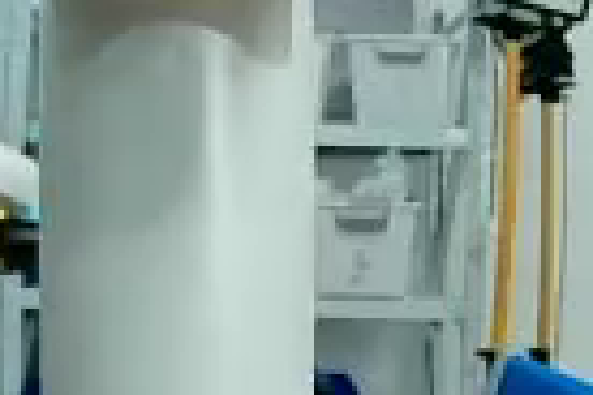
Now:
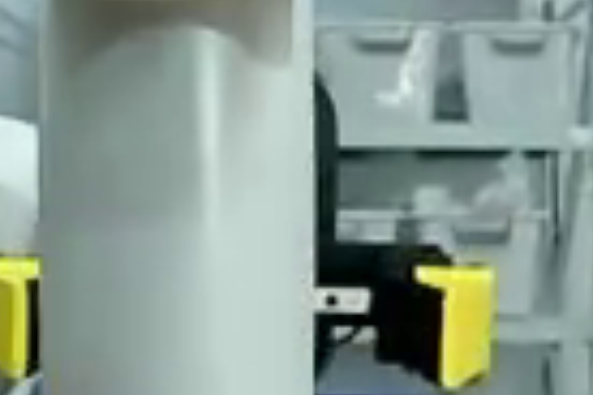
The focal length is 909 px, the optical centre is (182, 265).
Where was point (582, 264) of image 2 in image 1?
[457, 251]
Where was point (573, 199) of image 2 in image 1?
[453, 193]
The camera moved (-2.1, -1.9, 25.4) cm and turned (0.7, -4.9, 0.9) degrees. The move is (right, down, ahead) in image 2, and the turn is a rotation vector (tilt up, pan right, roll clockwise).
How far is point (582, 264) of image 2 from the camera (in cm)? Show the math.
In image 1: (457, 251)
Lens distortion: too large to triangulate
Depth by eye ≈ 212.5 cm
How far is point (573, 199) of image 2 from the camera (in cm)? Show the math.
In image 1: (453, 193)
Lens distortion: too large to triangulate
Depth by eye ≈ 214.3 cm
